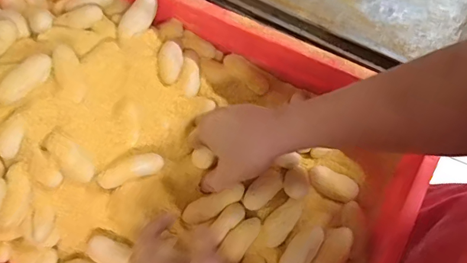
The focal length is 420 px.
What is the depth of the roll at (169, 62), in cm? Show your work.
Opposite edges: (170, 40), (170, 85)
Real span ≈ 5.7 cm
Span in the image = 85 - 40 = 45 px
Depth = focal length · real span / span in the image = 420 · 5.7 / 45 = 53.2 cm
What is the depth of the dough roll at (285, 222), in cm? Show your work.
Opposite edges: (302, 199), (268, 247)
Real span ≈ 6.7 cm
Span in the image = √((302 - 268)² + (247 - 199)²) = 59 px
Depth = focal length · real span / span in the image = 420 · 6.7 / 59 = 47.7 cm
